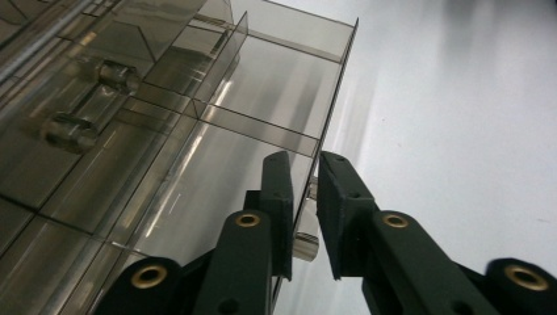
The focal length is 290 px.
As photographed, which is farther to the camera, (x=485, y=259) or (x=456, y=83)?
(x=456, y=83)

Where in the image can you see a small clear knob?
(305, 243)

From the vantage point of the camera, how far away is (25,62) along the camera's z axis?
0.080 meters

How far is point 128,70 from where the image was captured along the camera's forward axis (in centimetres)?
9.9

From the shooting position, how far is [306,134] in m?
0.197

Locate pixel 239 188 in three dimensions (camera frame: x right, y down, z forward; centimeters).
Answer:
(-2.4, 1.9, 17.7)

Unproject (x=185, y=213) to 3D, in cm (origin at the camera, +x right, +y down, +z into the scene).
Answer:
(-5.5, 3.3, 16.9)

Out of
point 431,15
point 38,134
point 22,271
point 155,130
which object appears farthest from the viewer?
point 431,15

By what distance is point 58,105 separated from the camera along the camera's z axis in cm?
8.8

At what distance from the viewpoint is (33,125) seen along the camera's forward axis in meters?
0.083

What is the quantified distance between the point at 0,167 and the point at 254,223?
73 millimetres

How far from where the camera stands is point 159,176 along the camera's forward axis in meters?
0.180

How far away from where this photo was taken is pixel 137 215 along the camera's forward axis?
165 millimetres

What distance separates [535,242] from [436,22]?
0.640 feet

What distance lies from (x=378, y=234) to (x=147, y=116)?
185 millimetres

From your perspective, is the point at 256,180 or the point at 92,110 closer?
the point at 92,110

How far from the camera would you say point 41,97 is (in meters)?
0.083

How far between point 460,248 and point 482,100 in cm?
12.0
